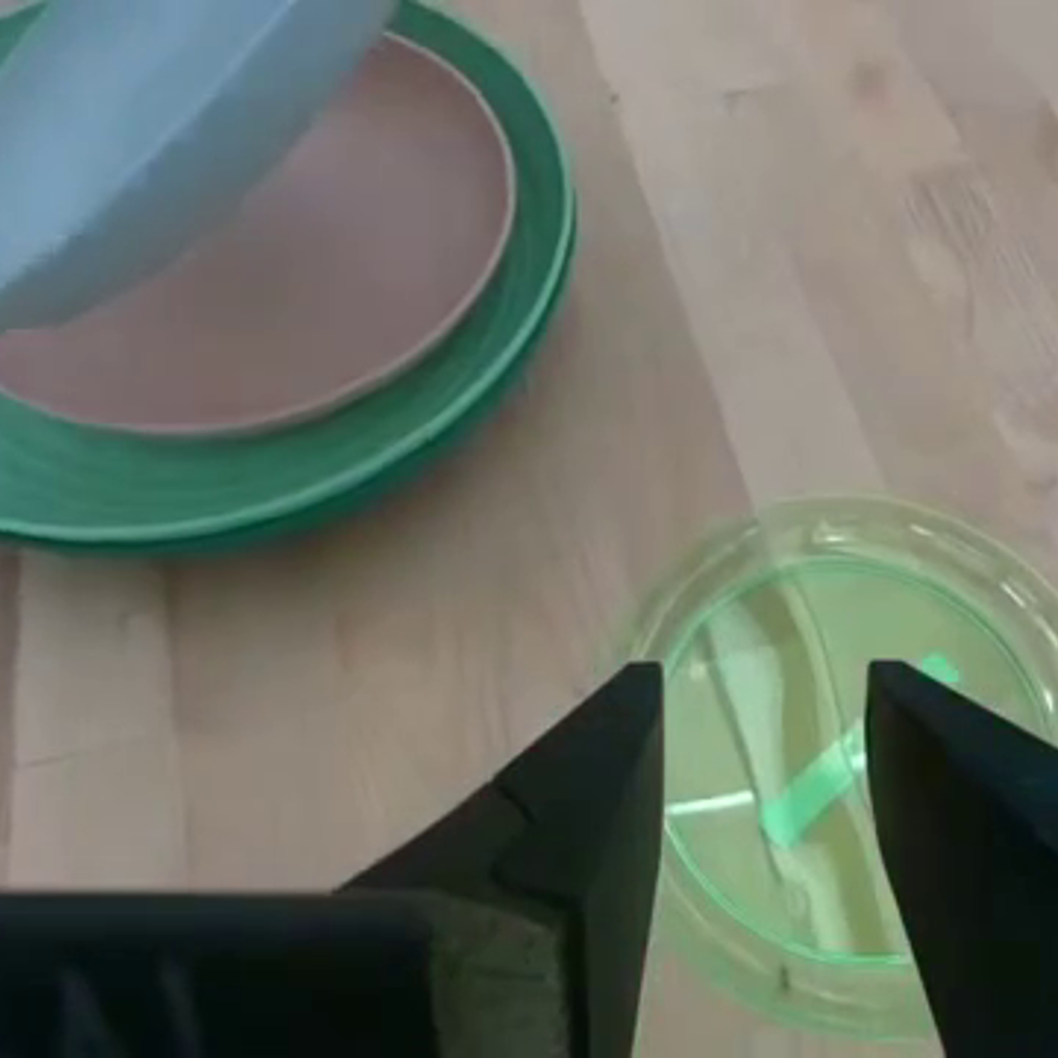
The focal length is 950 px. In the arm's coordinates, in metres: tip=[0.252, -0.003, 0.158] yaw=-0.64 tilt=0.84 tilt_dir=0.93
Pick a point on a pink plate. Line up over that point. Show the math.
Pink plate: pixel (327, 295)
Going straight down, the gripper lands at: (705, 894)
Offset right in the image ~ -0.124 m
Offset up in the image ~ 0.181 m
Image right, in the arm's axes = (cos(yaw), sin(yaw)) = (cos(-0.64), sin(-0.64)) = (0.802, -0.597)
Image up, in the arm's axes = (-sin(yaw), cos(yaw)) = (0.597, 0.802)
Move = offset right * image right + offset up * image up = -0.124 * (0.802, -0.597) + 0.181 * (0.597, 0.802) = (0.009, 0.219) m
Goal = tip + move = (0.252, -0.003) + (0.009, 0.219) = (0.261, 0.216) m
Length of the move = sqrt(0.009**2 + 0.219**2) = 0.219 m
Lined up to begin with (within 0.02 m)? 0.219 >= 0.02, so no
